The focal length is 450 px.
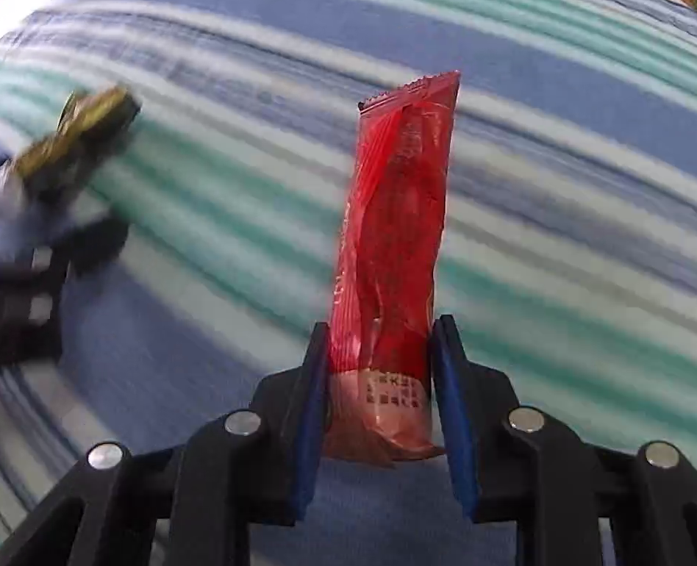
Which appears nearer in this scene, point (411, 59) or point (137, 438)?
point (137, 438)

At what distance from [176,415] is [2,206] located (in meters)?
0.128

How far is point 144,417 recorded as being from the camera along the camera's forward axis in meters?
0.141

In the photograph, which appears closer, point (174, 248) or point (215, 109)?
point (174, 248)

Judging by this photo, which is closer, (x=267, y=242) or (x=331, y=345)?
(x=331, y=345)

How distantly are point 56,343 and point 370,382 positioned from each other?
94 mm

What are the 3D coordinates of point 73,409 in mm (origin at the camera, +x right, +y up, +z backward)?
(-104, -50, -144)

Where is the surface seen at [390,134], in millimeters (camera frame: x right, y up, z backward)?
(12, 43, -127)

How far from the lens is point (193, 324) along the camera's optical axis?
155 mm

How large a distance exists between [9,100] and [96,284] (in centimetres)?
20.6

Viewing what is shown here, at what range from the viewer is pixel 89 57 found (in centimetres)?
24.5

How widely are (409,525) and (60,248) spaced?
0.147 m

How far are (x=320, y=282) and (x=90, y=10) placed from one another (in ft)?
1.073

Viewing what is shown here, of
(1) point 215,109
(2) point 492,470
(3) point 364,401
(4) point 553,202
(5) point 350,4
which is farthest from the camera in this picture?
(5) point 350,4

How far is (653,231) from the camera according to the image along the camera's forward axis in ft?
0.492

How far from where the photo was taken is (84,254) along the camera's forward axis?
0.486ft

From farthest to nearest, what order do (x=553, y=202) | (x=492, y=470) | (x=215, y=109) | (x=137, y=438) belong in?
1. (x=215, y=109)
2. (x=553, y=202)
3. (x=137, y=438)
4. (x=492, y=470)

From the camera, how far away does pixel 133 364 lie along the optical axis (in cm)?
15.0

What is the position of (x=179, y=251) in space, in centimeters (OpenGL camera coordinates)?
(-6.6, 1.1, -16.9)

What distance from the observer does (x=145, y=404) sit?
14.3 cm

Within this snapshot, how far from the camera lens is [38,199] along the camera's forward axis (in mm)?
171

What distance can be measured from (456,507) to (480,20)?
237 millimetres

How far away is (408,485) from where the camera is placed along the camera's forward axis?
12.6 centimetres
